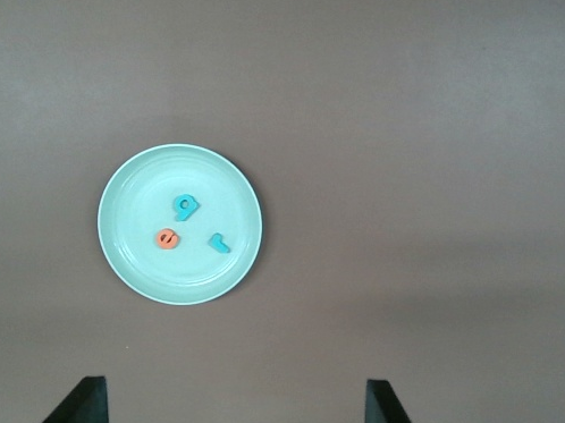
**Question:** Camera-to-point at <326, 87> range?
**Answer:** 53.6 cm

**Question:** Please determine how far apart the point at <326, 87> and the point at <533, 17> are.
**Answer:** 25.7 cm

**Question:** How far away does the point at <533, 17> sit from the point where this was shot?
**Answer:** 53.3 cm

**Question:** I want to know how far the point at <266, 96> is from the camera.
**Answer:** 53.5 cm

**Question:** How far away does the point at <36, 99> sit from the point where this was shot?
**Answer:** 52.7 cm

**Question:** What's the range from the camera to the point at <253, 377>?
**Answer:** 58.3 cm

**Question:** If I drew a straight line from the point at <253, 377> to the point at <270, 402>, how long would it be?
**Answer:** 4.4 cm

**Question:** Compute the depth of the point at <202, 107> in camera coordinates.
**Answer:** 53.4 cm

